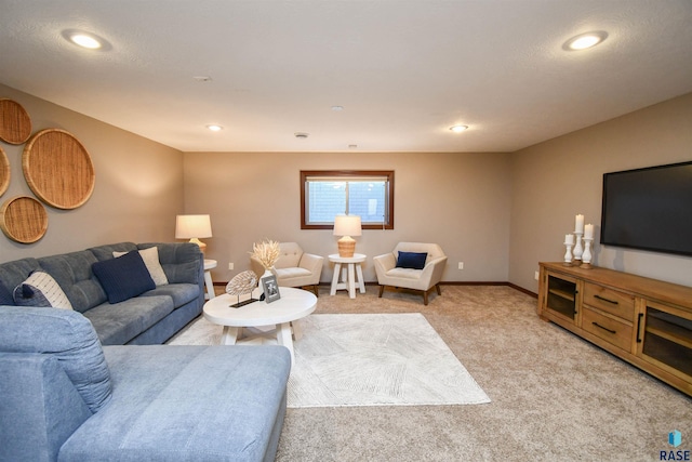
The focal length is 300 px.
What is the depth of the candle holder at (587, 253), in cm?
320.5
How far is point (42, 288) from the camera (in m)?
2.041
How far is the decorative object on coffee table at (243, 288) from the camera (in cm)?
264.3
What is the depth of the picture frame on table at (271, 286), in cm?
269.9
